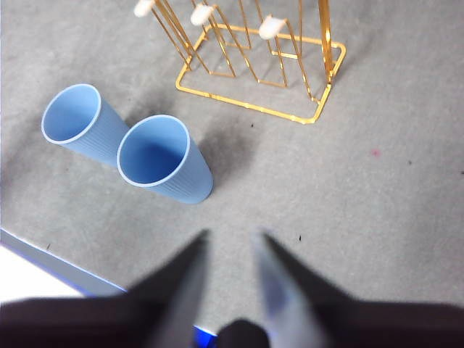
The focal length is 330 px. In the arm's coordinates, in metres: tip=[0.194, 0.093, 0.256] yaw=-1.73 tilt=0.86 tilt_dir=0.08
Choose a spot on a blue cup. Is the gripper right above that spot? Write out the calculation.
Blue cup: pixel (160, 159)
Spot straight below the gripper: (295, 298)
Gap right in the image ≈ -0.146 m
Gap up in the image ≈ 0.152 m
Image right, in the arm's axes = (cos(yaw), sin(yaw)) = (cos(-1.73), sin(-1.73)) = (-0.159, -0.987)
Image up, in the arm's axes = (-sin(yaw), cos(yaw)) = (0.987, -0.159)
Move = gap right × image right + gap up × image up = -0.146 × (-0.159, -0.987) + 0.152 × (0.987, -0.159) = (0.173, 0.120) m
Goal = tip + move = (0.194, 0.093) + (0.173, 0.120) = (0.367, 0.213) m
Length of the move = √(0.173² + 0.120²) = 0.211 m
Lined up (within 0.02 m)? 0.211 ≥ 0.02, so no
